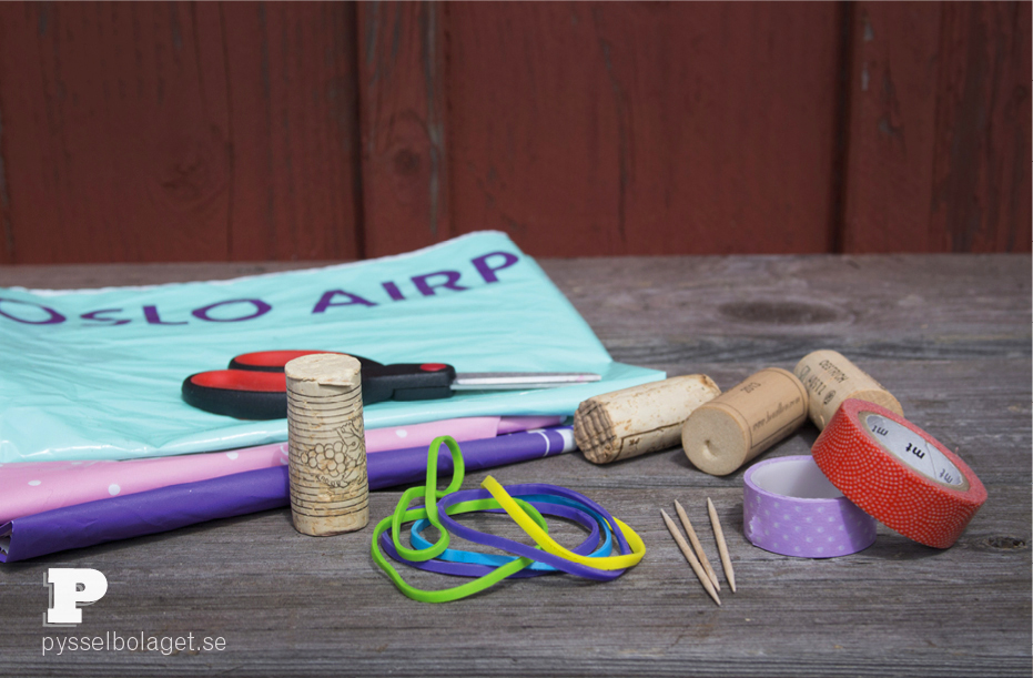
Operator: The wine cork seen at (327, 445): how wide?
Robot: 0.021 metres, roughly.
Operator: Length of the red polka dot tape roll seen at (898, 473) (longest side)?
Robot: My estimate is 0.048 metres.
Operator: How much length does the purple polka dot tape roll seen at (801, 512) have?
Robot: It's about 0.040 metres long.
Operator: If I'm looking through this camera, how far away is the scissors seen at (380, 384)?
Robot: Close to 0.448 metres.
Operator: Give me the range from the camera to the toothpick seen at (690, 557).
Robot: Approximately 0.362 metres.
